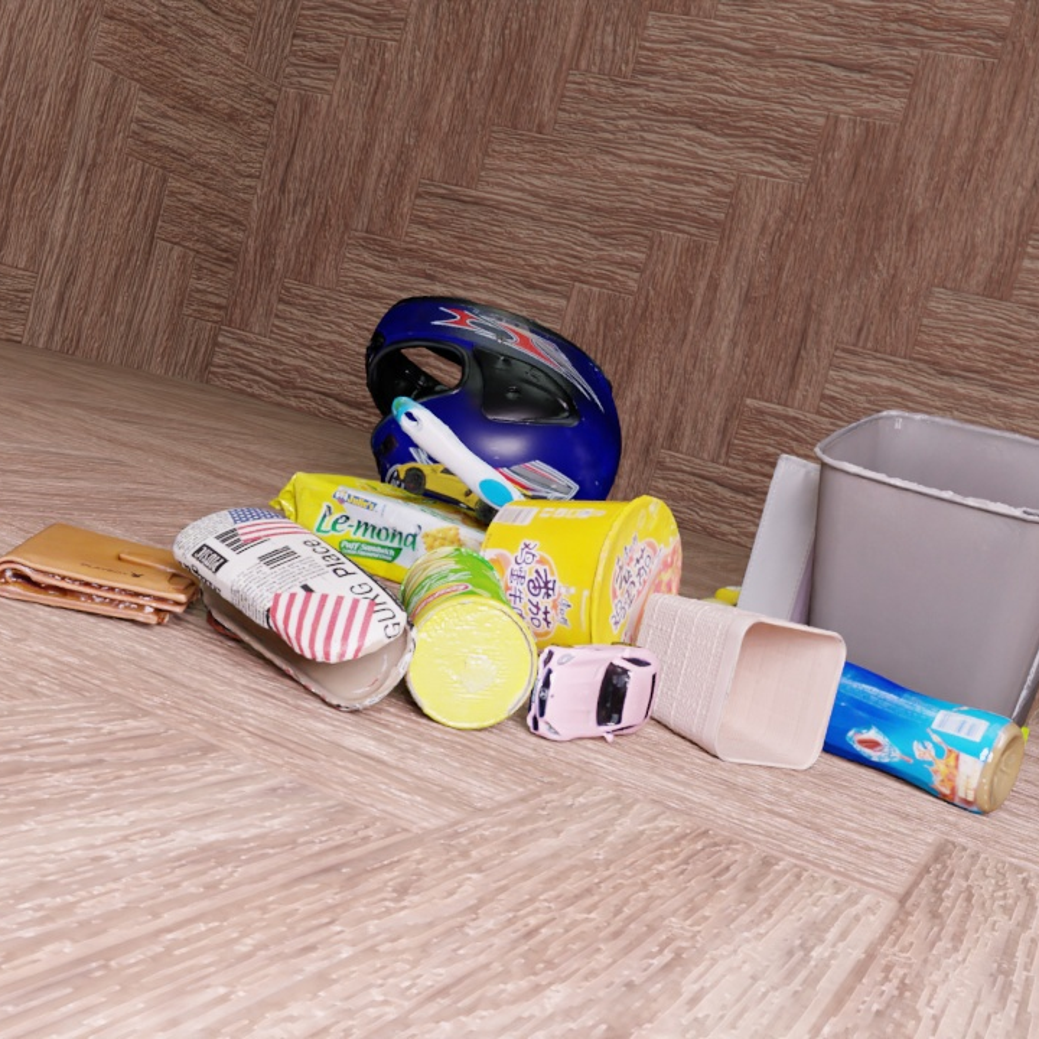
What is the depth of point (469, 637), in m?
0.763
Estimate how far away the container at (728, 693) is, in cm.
85.8
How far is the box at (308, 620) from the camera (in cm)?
69.7
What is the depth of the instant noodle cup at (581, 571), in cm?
96.4
